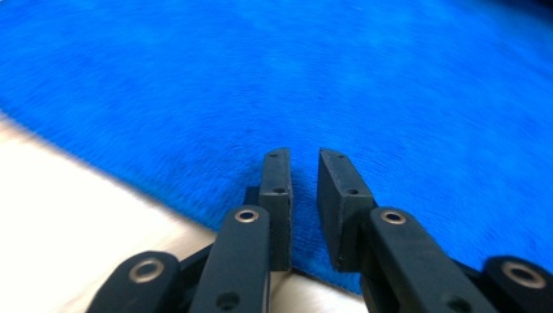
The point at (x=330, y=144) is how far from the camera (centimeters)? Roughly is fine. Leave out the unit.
17
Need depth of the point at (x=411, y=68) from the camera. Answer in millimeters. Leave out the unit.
212
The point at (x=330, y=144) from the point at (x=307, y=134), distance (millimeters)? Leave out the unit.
15
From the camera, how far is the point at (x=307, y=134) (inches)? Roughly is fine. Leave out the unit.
7
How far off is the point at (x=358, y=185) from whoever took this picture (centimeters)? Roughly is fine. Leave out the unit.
8
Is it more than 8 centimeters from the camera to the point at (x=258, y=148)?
Yep
